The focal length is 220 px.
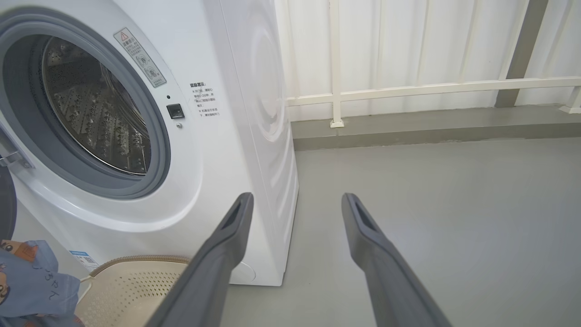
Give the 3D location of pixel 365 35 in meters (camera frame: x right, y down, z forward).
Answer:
(0.340, -0.579, 1.002)

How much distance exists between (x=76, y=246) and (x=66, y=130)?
1.009 ft

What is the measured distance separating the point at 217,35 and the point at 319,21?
2.880 feet

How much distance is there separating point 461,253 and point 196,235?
25.02 inches

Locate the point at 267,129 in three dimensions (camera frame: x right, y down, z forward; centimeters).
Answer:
(-4.6, -7.1, 47.1)

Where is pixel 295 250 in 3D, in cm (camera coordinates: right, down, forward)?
(1.6, 24.8, 64.2)

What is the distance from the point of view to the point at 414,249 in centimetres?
58.6

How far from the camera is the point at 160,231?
0.47 meters

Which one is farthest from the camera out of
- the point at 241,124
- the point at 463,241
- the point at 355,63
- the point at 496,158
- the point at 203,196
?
the point at 355,63

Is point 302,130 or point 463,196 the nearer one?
point 463,196

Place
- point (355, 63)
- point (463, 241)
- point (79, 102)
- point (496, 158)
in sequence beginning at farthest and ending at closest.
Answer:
point (355, 63) → point (496, 158) → point (463, 241) → point (79, 102)

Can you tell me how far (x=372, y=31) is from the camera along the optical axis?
987mm

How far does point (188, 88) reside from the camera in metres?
0.30

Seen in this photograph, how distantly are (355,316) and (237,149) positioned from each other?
0.43 meters

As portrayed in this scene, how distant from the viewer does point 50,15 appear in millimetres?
288

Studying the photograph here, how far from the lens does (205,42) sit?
270mm

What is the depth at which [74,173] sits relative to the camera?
44.9 centimetres

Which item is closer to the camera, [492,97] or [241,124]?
[241,124]

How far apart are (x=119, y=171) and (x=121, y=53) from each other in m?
0.30

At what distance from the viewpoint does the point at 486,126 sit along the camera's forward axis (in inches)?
37.99

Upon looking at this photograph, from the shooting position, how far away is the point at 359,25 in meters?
0.98

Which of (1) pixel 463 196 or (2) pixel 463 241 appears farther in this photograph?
(1) pixel 463 196

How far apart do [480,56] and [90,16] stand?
52.21 inches
